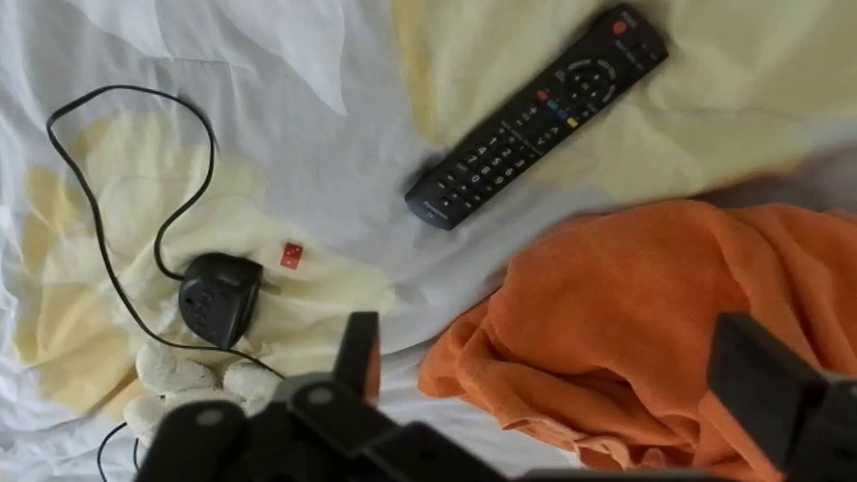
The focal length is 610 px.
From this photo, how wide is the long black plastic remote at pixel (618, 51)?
4.6 centimetres
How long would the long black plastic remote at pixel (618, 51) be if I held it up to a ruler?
20.9 centimetres
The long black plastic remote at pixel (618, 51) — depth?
39.1 centimetres
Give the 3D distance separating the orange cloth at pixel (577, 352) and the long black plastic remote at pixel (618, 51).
20.5 centimetres
